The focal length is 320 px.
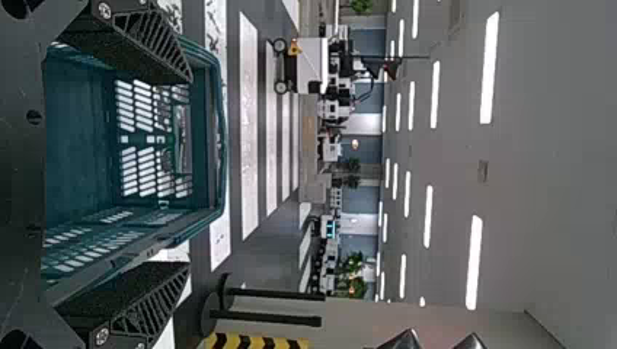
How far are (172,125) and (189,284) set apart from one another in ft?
6.697

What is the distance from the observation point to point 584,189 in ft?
7.180

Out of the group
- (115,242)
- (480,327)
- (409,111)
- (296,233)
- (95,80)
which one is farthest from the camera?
(409,111)

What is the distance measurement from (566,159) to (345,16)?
1224.9 centimetres

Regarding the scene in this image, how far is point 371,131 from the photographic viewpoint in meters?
13.559

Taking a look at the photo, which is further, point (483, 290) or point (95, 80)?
point (483, 290)

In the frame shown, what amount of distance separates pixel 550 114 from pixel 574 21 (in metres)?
0.697

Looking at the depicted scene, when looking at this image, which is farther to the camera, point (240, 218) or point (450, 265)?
point (450, 265)

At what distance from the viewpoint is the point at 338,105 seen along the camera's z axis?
9.126 meters

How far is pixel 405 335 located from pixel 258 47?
3.144 m

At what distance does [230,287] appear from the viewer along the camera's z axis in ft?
9.431

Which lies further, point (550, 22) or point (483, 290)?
point (483, 290)

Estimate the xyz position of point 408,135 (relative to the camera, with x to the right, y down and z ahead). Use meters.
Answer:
(2.733, -1.021, 8.670)

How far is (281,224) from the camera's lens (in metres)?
5.049

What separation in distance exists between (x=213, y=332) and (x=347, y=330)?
1.065m

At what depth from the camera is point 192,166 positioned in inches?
15.76

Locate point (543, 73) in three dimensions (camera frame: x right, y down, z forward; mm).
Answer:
(2031, -864, 2703)

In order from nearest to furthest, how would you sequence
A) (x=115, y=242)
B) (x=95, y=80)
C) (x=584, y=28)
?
(x=115, y=242) < (x=95, y=80) < (x=584, y=28)

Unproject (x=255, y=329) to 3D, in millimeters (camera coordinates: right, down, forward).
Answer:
(-424, 1246, 2498)

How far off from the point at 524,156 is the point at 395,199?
777.9 cm

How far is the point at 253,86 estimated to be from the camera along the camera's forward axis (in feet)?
11.265

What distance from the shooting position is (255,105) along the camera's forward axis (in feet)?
11.456

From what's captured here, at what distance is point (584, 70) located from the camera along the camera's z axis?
224.1 centimetres
